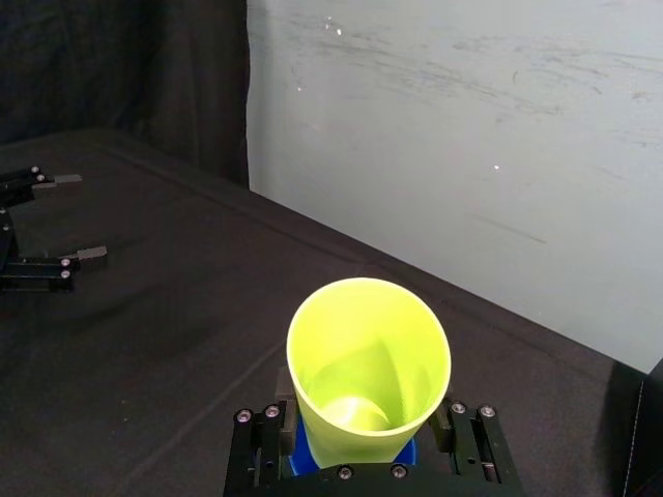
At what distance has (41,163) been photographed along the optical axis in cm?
59.2

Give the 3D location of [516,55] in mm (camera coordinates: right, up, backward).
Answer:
(242, 267, -541)

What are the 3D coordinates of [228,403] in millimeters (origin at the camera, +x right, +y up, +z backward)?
(-80, -111, -303)

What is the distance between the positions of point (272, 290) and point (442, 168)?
0.397 m

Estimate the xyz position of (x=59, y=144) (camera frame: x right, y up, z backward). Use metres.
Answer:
(-0.443, 0.178, -0.648)

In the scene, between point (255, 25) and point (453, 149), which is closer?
point (453, 149)

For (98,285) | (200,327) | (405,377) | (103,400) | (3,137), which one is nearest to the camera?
(405,377)

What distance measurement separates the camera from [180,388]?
0.310 metres

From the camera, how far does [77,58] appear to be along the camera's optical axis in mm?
641

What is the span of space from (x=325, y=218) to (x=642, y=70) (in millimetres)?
583

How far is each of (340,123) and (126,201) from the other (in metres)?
0.405

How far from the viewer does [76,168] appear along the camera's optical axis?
1.926 feet

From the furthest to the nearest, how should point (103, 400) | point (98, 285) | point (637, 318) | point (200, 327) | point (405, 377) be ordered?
point (637, 318) → point (98, 285) → point (200, 327) → point (103, 400) → point (405, 377)

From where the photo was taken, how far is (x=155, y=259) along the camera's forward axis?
43.4 centimetres

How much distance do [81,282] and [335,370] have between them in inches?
12.77

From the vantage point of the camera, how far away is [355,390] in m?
0.197

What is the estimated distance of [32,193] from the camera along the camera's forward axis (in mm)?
315

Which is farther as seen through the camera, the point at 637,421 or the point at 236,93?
the point at 236,93

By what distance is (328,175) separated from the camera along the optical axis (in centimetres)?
83.2

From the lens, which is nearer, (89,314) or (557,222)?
(89,314)

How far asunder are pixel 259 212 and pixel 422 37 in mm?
361

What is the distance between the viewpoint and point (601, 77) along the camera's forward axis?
494 millimetres

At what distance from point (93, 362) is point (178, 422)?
0.307 feet
